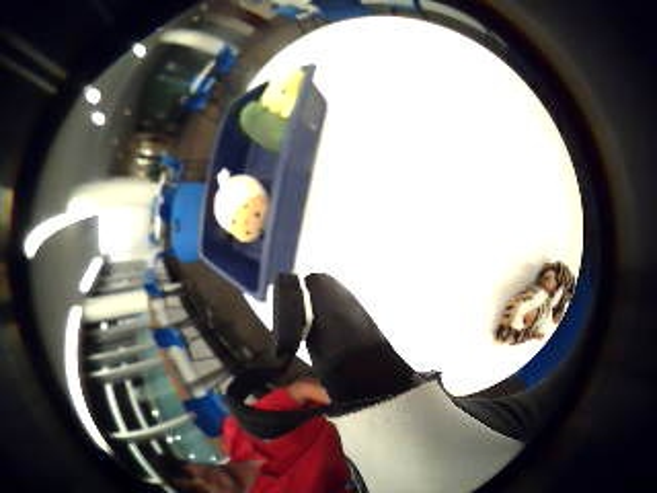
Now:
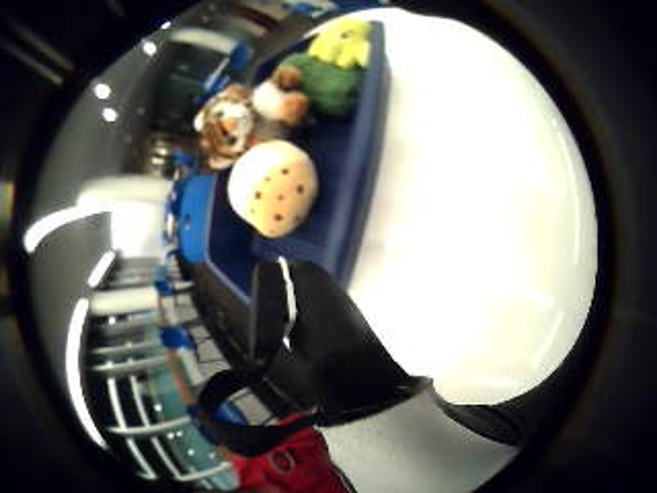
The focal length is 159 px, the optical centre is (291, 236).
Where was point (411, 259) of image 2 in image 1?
[330, 249]
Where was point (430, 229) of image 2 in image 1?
[341, 228]
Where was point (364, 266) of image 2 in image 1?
[301, 254]
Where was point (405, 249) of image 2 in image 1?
[325, 242]
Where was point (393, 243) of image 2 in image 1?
[317, 238]
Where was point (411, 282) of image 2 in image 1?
[331, 265]
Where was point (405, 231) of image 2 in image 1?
[325, 230]
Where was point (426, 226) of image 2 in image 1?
[338, 227]
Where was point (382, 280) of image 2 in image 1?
[312, 264]
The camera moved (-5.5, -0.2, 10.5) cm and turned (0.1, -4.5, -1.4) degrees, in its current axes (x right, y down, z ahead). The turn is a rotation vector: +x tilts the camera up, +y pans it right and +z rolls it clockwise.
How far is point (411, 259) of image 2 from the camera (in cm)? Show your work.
Same point in image 1: (330, 249)
Lens distortion: too large to triangulate
Depth by eye ≈ 15.8 cm
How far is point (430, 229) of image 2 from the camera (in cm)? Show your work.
Same point in image 1: (341, 228)
Lens distortion: too large to triangulate
Depth by eye ≈ 14.5 cm
